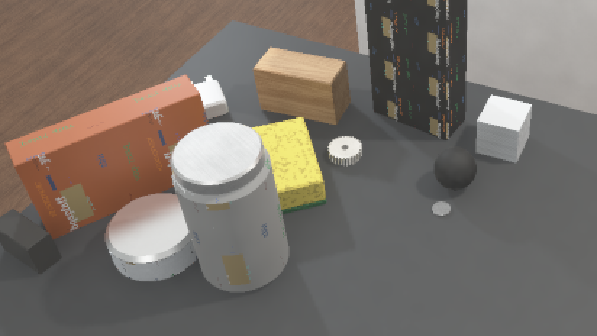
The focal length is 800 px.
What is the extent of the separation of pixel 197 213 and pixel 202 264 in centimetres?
7.8

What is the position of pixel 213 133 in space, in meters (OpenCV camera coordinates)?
(-0.069, -0.029, 0.678)

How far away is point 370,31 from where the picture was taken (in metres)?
0.81

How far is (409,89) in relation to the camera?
825mm

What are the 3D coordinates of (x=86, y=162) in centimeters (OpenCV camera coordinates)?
(-19.4, -0.5, 77.5)

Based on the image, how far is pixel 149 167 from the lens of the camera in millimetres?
812

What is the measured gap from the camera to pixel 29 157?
2.455 feet

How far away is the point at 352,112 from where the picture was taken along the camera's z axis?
0.89 metres

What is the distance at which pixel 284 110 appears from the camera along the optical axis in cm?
89.8

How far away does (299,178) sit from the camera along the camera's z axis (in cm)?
77.9

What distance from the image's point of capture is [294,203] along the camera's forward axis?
0.79m

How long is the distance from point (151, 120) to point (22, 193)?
1.29 metres

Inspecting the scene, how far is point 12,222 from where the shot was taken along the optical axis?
30.79 inches

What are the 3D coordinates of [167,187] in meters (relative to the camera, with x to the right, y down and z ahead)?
(-0.131, 0.019, 0.838)

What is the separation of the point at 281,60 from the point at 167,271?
0.877 feet
